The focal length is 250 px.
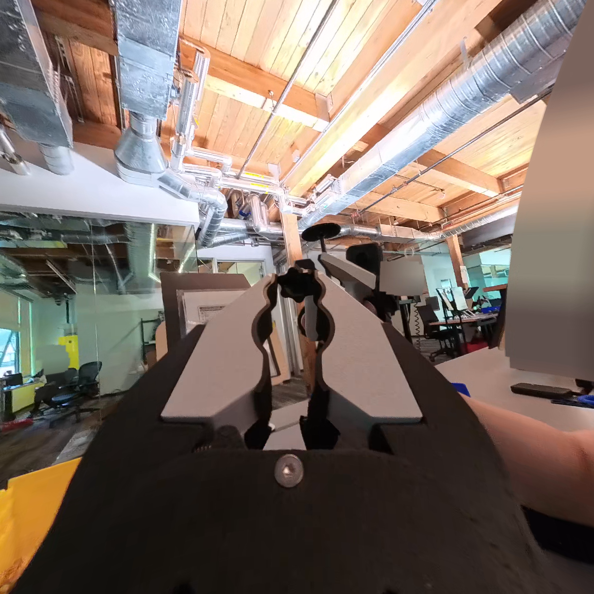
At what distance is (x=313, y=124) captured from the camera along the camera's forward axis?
2.730m

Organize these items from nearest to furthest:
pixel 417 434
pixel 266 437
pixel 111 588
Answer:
pixel 111 588 < pixel 417 434 < pixel 266 437

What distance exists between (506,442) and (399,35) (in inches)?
117.19

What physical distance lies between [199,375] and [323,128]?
3.340m

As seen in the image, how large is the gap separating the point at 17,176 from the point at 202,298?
9.589 feet

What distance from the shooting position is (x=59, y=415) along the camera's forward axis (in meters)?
4.509

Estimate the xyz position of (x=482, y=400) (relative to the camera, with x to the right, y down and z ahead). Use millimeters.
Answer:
(572, 320, 770)

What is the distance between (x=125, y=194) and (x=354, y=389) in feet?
11.139

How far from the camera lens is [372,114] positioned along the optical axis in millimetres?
2400

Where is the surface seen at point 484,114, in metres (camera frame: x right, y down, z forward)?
(2.515, -2.440, 3.340)

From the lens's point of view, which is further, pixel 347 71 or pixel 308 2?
pixel 347 71

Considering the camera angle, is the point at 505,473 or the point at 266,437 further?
the point at 266,437

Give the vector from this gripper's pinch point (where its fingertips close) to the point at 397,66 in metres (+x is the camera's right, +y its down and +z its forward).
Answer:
(0.825, -1.880, 1.894)

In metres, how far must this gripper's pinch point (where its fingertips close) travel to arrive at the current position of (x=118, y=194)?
3.312

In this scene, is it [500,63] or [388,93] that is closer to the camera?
[500,63]

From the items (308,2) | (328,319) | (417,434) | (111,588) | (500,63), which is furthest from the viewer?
(308,2)

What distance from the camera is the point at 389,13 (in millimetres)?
2082

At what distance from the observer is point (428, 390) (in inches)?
2.76

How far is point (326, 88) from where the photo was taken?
2.683 meters

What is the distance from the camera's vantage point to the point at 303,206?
3.919m

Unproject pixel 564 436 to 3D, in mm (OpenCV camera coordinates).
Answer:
(308, 160, 286)

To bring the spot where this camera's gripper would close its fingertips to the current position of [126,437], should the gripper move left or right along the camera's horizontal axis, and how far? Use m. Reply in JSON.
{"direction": "left", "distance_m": 0.040}

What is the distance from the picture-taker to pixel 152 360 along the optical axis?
100.75 inches

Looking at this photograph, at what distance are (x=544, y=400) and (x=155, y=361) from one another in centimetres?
273.7

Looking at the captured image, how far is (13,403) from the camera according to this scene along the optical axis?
449.9cm

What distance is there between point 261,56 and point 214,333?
3116mm

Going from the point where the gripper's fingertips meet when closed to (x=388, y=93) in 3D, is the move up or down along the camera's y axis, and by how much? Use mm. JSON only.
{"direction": "up", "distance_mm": 1779}
